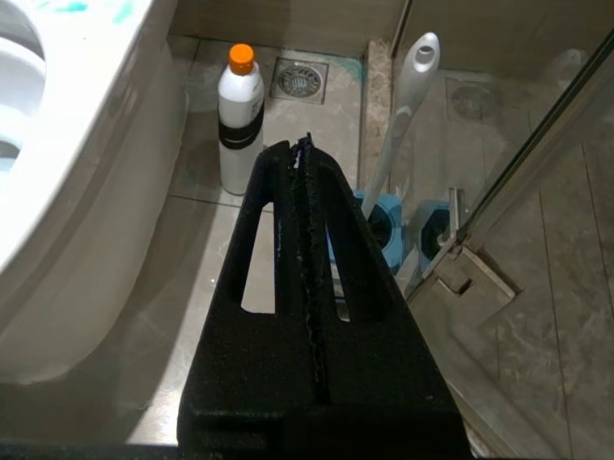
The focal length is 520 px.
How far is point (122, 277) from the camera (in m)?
0.701
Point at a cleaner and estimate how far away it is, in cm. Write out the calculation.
Location: (239, 120)
Edge pixels: (218, 119), (263, 119)
Apparent size = 263 - 218 = 45 px
True size ≈ 6.1 cm
Distance = focal length × true size / apparent size = 520 × 6.1 / 45 = 70.5 cm
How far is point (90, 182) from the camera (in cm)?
42.4
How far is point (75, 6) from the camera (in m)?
0.475
